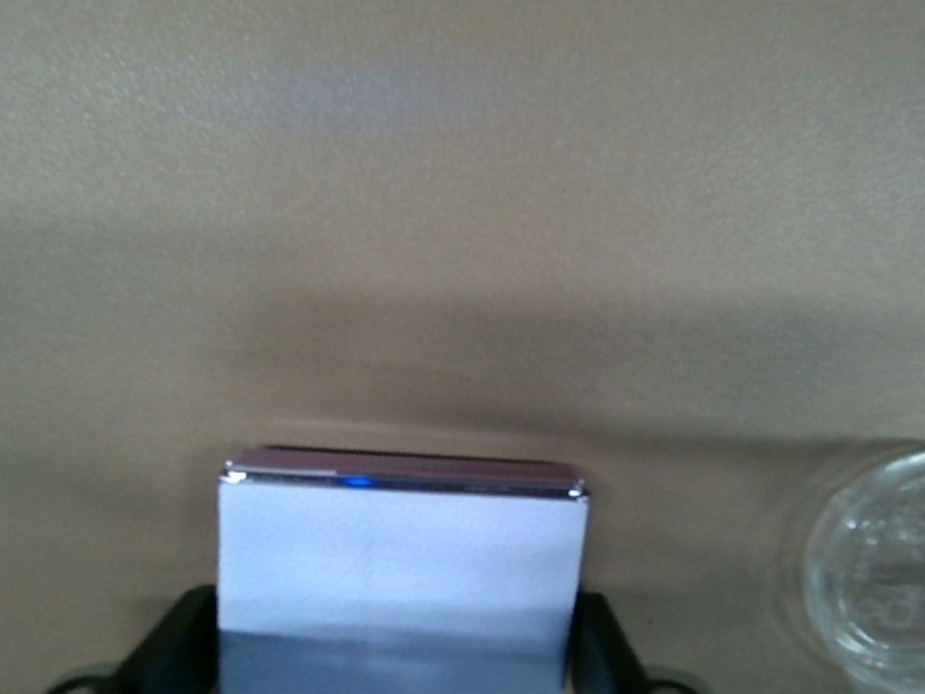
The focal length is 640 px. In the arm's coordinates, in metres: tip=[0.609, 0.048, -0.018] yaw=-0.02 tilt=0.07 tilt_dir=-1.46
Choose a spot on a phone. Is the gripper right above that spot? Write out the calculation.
Phone: pixel (397, 587)
Spot straight below the gripper: (401, 612)
Offset right in the picture ≈ 0.002 m
Offset up in the picture ≈ 0.023 m
Picture right, in the arm's axes = (cos(yaw), sin(yaw)) = (cos(-0.02), sin(-0.02)) = (1.000, -0.020)
Picture up, in the arm's axes = (-sin(yaw), cos(yaw)) = (0.020, 1.000)
Move = offset right × picture right + offset up × picture up = 0.002 × (1.000, -0.020) + 0.023 × (0.020, 1.000) = (0.002, 0.023) m
New position = tip + move = (0.609, 0.048) + (0.002, 0.023) = (0.611, 0.071) m
Distance to move = √(0.002² + 0.023²) = 0.023 m
Lined up (within 0.02 m)? 0.023 ≥ 0.02, so no
